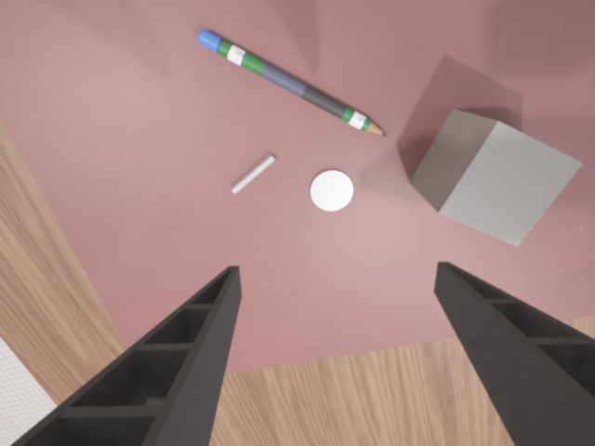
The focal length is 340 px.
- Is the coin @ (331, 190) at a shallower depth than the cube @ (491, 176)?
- nope
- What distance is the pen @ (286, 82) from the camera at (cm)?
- 17.1 cm
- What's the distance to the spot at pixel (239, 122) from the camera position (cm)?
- 18.5 cm
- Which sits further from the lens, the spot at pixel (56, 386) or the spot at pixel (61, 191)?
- the spot at pixel (56, 386)
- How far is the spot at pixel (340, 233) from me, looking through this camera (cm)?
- 21.4 cm
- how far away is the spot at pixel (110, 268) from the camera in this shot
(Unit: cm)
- 22.3 cm
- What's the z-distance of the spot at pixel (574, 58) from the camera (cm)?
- 17.4 cm
